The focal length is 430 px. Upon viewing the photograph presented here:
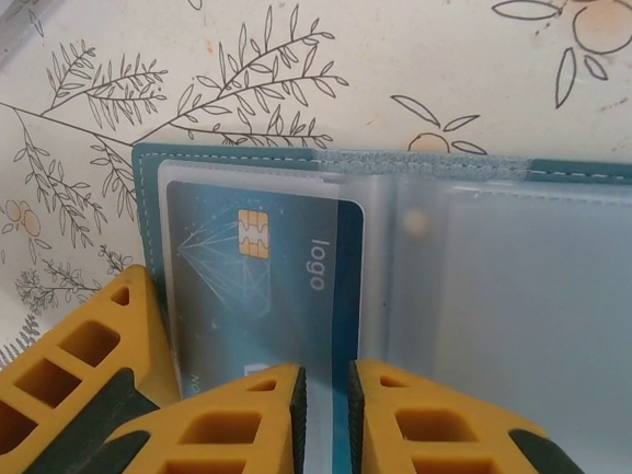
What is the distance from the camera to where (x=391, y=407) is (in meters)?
0.07

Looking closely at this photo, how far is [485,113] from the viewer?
83 mm

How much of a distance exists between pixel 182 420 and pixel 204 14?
0.09m

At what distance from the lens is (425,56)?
0.281ft

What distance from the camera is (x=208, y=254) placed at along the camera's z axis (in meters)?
0.11

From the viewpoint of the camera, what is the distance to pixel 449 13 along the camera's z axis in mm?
82

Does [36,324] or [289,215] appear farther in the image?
[36,324]

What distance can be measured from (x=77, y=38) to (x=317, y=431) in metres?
0.13

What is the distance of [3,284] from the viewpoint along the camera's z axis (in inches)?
6.77

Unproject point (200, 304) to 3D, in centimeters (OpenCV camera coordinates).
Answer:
(-2.9, 1.7, 11.2)

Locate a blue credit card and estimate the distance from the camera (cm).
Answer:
(259, 250), 9.7 cm

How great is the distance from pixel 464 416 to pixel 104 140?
12.2 centimetres

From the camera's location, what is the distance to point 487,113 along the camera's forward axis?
0.08 metres

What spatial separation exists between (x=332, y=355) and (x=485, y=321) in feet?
0.11

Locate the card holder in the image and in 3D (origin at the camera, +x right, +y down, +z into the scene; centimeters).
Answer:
(587,170), at (4.9, -1.2, 7.6)

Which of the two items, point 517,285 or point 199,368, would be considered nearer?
point 517,285

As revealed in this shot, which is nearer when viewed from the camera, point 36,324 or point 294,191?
point 294,191

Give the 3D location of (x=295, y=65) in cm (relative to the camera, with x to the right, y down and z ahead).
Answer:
(-0.5, -4.0, 9.8)

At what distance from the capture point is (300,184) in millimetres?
88
